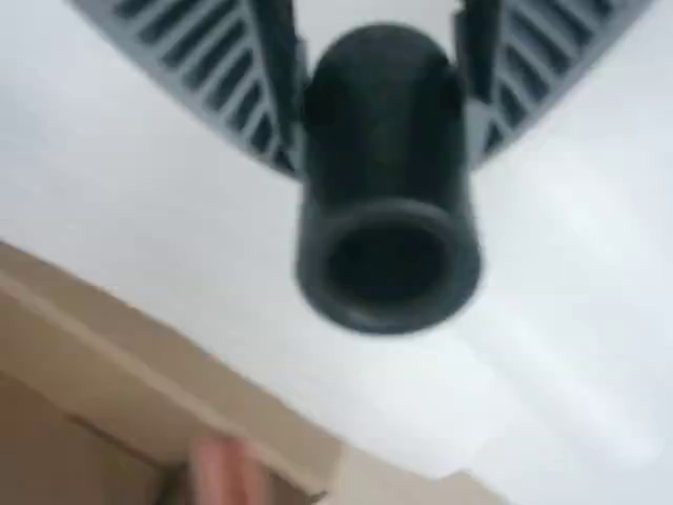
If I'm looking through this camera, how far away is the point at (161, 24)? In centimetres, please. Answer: 9.0
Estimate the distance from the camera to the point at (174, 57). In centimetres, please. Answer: 9.3
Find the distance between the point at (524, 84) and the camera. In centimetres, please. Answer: 10.3
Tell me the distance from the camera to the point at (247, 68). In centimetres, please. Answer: 10.6
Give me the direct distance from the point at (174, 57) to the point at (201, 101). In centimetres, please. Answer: 1.0
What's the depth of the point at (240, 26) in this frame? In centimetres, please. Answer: 9.9
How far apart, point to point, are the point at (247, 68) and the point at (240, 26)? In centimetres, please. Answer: 0.9
